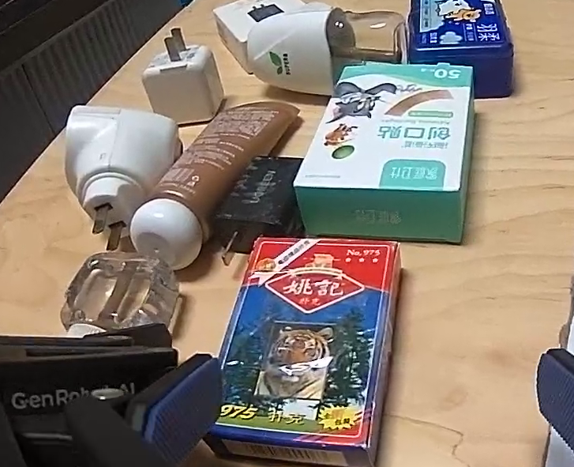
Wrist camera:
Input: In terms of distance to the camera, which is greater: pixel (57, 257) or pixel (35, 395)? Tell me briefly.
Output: From the camera's viewpoint, the farther of pixel (57, 257) and pixel (35, 395) is pixel (57, 257).
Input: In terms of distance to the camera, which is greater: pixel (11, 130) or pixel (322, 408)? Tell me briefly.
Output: From the camera's viewpoint, the farther of pixel (11, 130) and pixel (322, 408) is pixel (11, 130).
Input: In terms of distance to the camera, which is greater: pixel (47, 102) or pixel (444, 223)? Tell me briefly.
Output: From the camera's viewpoint, the farther of pixel (47, 102) and pixel (444, 223) is pixel (47, 102).
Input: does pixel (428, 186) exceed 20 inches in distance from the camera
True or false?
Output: False.
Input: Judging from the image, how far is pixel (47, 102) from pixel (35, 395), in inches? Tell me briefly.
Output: Pixel (47, 102) and pixel (35, 395) sit about 19.5 inches from each other.
